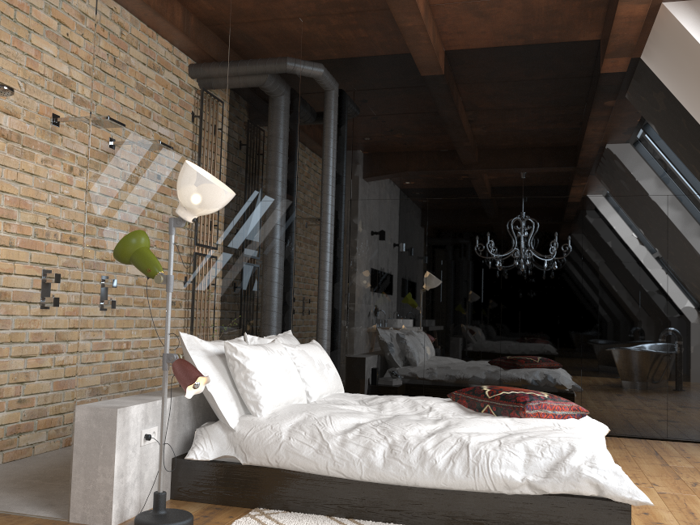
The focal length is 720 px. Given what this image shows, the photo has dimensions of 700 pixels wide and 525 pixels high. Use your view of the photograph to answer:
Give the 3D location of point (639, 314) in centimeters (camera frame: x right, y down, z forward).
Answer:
(239, 43, 600)

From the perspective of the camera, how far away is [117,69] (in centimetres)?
336

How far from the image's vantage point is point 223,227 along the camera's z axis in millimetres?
4526

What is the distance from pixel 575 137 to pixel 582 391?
216cm

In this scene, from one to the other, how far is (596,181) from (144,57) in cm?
407

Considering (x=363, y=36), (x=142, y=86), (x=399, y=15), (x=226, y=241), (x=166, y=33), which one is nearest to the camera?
(x=142, y=86)

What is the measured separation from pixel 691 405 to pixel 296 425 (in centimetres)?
386

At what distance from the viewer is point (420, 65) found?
637 cm

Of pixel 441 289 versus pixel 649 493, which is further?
pixel 441 289

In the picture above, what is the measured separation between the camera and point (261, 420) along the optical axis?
3474 millimetres

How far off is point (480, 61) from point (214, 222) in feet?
10.8

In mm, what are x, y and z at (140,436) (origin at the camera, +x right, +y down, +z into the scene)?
(-943, 783, 3193)

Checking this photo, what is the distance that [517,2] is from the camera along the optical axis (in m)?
5.57

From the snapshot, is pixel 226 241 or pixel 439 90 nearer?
pixel 226 241

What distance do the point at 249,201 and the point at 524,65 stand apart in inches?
117

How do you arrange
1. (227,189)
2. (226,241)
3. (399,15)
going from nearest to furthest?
(227,189)
(226,241)
(399,15)

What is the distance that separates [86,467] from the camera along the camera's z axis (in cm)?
303

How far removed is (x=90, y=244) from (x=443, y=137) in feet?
13.3

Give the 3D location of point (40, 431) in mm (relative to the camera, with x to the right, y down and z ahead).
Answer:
(-1938, 1058, 4420)

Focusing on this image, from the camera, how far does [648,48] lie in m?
5.88

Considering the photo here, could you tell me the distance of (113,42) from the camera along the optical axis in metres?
3.32

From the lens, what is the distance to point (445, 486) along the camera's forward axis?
3.12 meters

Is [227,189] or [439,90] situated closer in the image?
[227,189]
